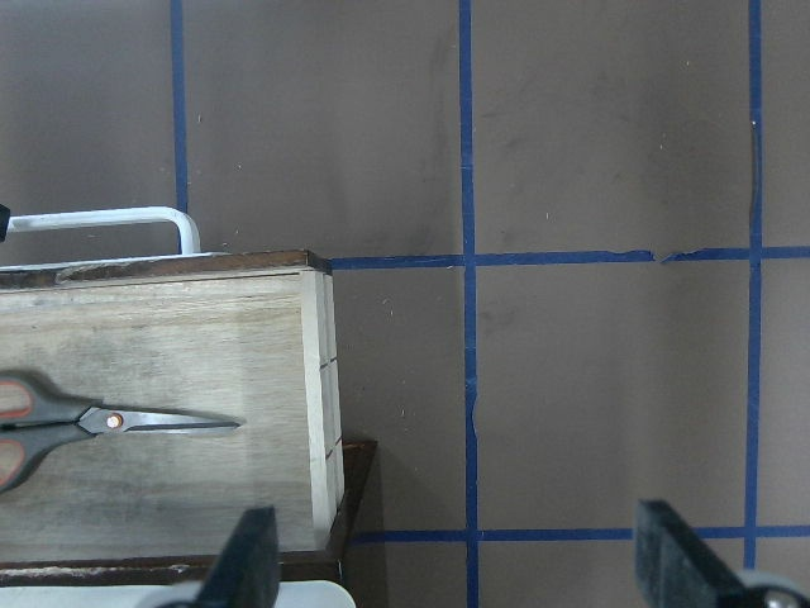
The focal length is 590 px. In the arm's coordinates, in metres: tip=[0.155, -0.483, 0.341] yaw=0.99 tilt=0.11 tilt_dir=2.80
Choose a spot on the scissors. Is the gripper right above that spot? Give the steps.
Scissors: at (41, 421)
Where the gripper would land: (436, 375)
Gap right in the picture ≈ -0.263 m
Gap up in the picture ≈ -0.011 m
Picture right, in the arm's axes = (cos(yaw), sin(yaw)) = (cos(0.99), sin(0.99)) = (0.549, 0.836)
Picture up, in the arm's axes = (-sin(yaw), cos(yaw)) = (-0.836, 0.549)
Move = gap right · picture right + gap up · picture up = -0.263 · (0.549, 0.836) + (-0.011) · (-0.836, 0.549) = (-0.135, -0.226) m
New position = tip + move = (0.155, -0.483) + (-0.135, -0.226) = (0.020, -0.709) m
Distance to move = √((-0.135)² + (-0.226)²) = 0.263 m
Lined up (within 0.02 m)? 0.263 ≥ 0.02, so no
